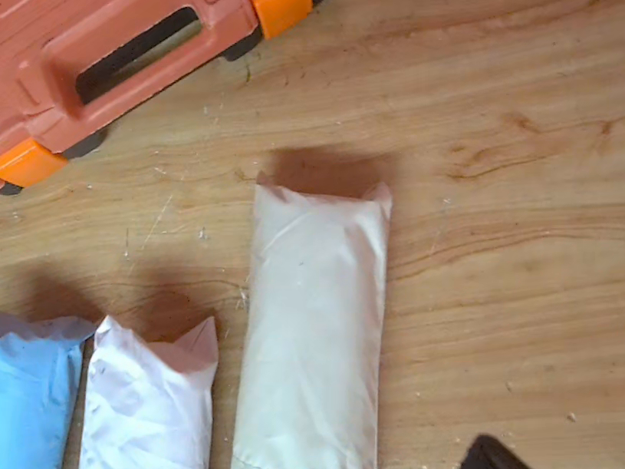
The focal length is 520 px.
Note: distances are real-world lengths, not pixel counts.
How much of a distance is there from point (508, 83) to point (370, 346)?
161 millimetres

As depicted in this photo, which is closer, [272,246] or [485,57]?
[272,246]

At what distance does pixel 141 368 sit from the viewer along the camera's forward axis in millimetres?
253

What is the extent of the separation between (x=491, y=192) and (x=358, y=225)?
3.32 inches

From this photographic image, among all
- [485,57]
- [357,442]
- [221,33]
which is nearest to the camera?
[357,442]

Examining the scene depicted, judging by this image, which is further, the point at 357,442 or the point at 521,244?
the point at 521,244

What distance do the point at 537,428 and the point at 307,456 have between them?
0.116 m

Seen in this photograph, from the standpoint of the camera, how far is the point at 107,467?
250 mm

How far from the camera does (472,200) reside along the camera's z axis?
304 millimetres

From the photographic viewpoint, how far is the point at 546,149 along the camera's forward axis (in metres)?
0.305

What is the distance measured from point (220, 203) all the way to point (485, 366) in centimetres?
16.4

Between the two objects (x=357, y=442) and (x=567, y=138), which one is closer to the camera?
(x=357, y=442)

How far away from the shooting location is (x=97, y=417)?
0.254m

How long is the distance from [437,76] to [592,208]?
0.102 meters

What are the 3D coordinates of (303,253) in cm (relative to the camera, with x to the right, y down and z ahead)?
(-0.7, 0.8, 26.3)

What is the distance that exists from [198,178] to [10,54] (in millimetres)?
137

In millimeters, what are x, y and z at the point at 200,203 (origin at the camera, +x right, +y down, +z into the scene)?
(-72, -19, 316)

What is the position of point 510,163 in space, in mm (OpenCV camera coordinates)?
(104, -38, 305)

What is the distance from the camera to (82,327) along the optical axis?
0.293 m

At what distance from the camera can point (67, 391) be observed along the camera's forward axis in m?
0.279

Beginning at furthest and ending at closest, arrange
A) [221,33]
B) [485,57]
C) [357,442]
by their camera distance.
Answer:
1. [485,57]
2. [221,33]
3. [357,442]

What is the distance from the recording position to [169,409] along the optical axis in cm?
25.4

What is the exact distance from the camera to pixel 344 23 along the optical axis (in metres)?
0.324
